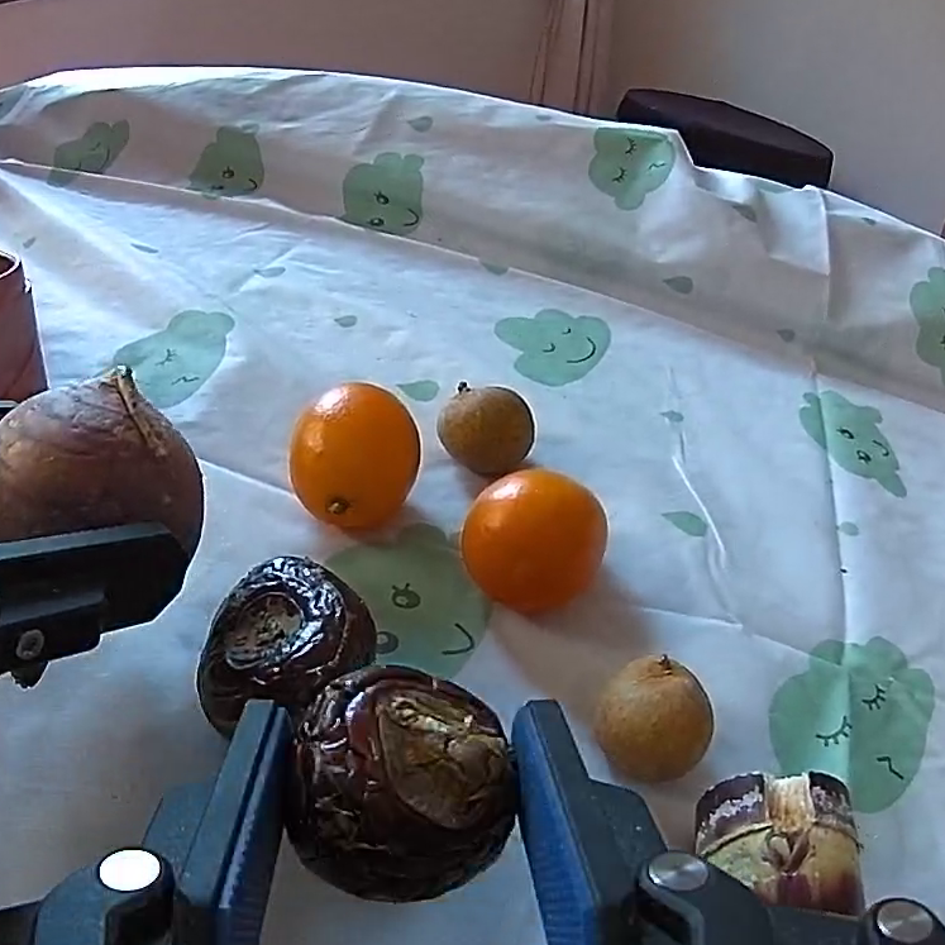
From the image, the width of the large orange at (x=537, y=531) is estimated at 3 cm.
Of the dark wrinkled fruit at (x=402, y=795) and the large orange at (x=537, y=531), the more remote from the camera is the large orange.
